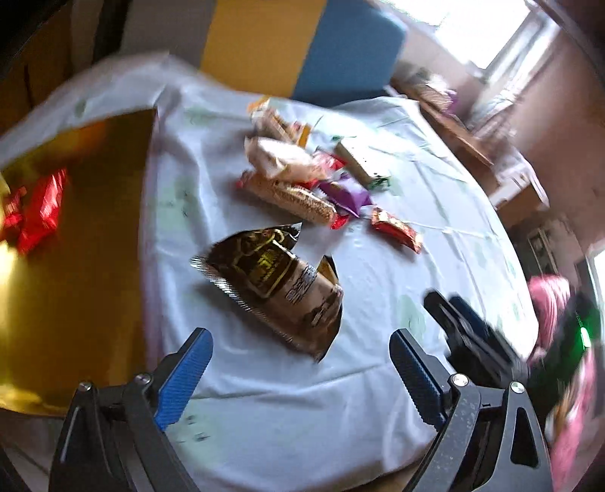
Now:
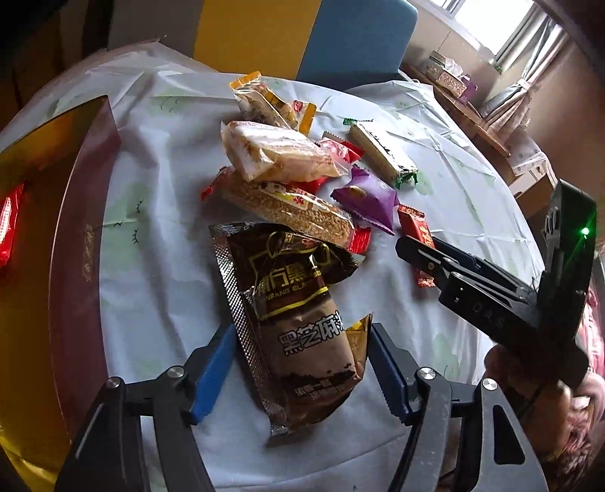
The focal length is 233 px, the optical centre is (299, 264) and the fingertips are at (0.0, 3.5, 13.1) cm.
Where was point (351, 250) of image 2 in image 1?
[334, 226]
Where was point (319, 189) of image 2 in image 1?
[313, 187]
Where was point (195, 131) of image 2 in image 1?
[221, 142]
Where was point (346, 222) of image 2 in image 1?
[331, 208]
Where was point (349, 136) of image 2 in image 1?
[335, 150]
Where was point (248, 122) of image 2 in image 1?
[264, 138]
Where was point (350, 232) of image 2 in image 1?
[333, 215]
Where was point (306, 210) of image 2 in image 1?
[304, 200]
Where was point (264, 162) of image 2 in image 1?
[279, 168]
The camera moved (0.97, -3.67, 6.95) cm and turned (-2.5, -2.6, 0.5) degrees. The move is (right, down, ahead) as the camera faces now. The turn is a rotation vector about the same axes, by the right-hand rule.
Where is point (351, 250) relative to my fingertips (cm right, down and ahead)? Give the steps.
Match in image 1: (334, 226)
Lens distortion: small
With the camera's turn undone = (334, 226) rotated by (2.5, 2.6, -0.5) degrees = (345, 215)
Disparity in y = 215 - 250 = -35 px
Pixels from centre = 215 - 264 = -49 px
Depth = (focal length * move down - pixels from centre * move ahead) / disparity = (233 * (-3.67) - (-49) * 6.95) / (-35) = (-855.11 - (-340.55)) / (-35) = -514.56 / (-35) = 14.7 cm
Right of the camera = (x - centre x) * depth / focal length = (351 - 299) * 14.7 / 233 = 3.3 cm
Down from the camera = (y - centre y) * depth / focal length = (250 - 264) * 14.7 / 233 = -0.9 cm
From the fingertips = (right, down, depth) - fingertips = (3.3, -0.9, 14.7) - (0.0, 3.5, 13.1) = (3.3, -4.4, 1.6) cm
Would the fingertips close on that exact spot? no
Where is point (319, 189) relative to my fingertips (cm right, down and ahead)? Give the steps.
Match in image 1: (313, 187)
Lens distortion: too large to triangulate
Depth by eye ~ 18.7 cm
Right of the camera ~ 1.7 cm
Down from the camera ~ -6.2 cm
From the fingertips = (right, down, depth) - fingertips = (1.7, -6.2, 18.7) - (0.0, 3.5, 13.1) = (1.7, -9.7, 5.6) cm
Would the fingertips close on that exact spot? no
